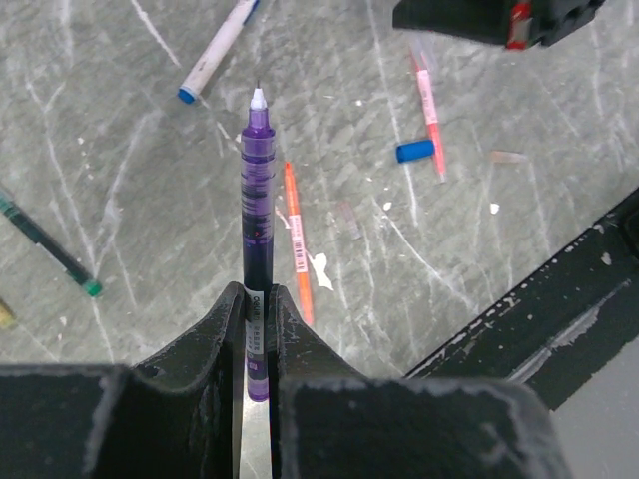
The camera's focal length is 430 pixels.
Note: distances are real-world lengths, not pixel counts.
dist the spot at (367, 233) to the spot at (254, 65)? Approximately 17.5 cm.
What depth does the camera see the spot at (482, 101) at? I'd say 42.0 cm.
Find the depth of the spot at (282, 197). The spot at (282, 197) sits about 36.7 cm away.
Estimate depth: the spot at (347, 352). I'd say 38.0 cm.
